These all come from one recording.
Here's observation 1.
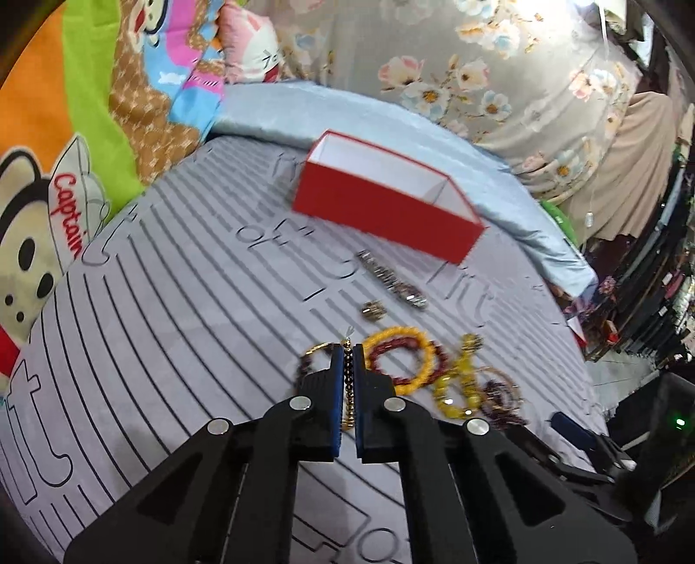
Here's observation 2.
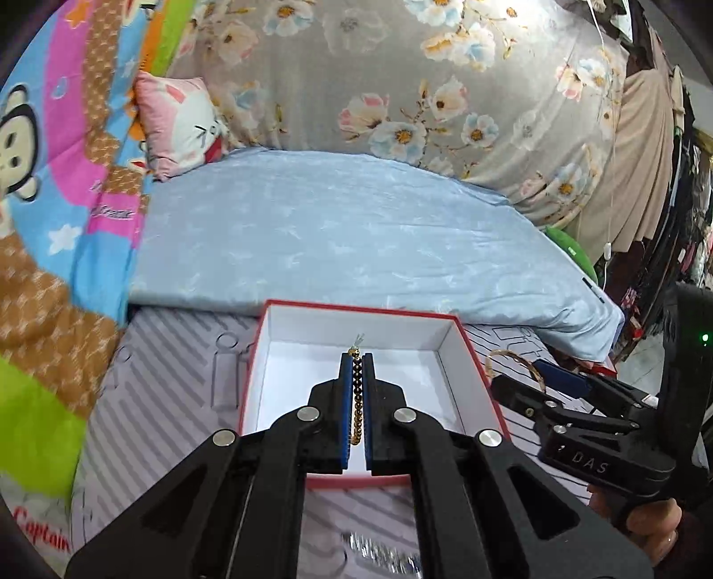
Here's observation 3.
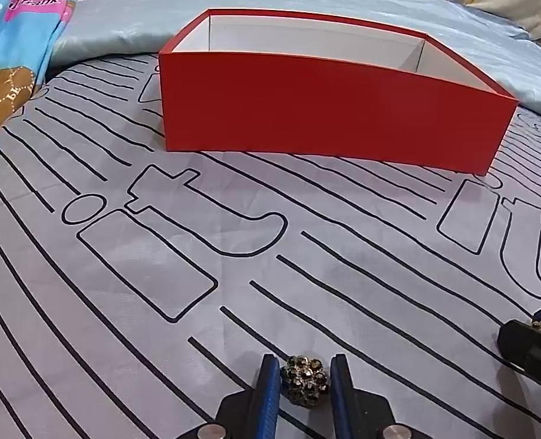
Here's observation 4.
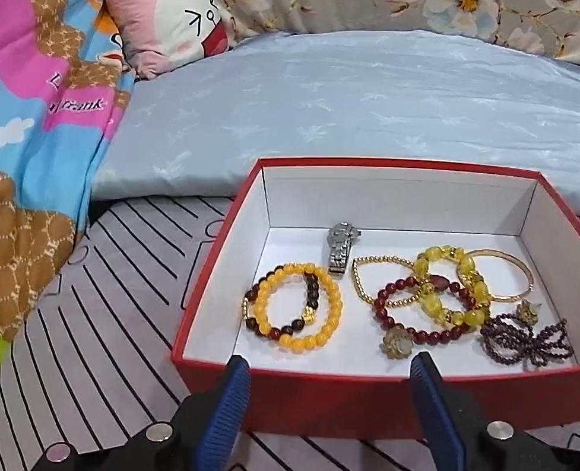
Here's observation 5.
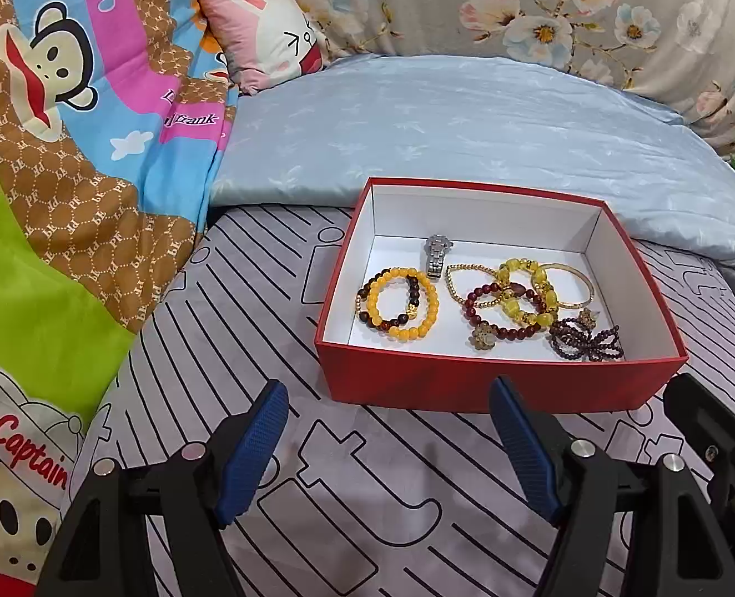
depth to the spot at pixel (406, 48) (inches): 32.8
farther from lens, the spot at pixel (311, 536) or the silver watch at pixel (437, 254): silver watch at pixel (437, 254)
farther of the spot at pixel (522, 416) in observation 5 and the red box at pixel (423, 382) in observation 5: red box at pixel (423, 382) in observation 5
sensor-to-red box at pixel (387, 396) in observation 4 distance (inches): 4.9
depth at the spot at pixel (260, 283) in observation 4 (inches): 9.4
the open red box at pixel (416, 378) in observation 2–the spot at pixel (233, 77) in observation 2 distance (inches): 41.4
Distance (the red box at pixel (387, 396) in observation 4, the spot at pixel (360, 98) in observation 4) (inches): 17.0
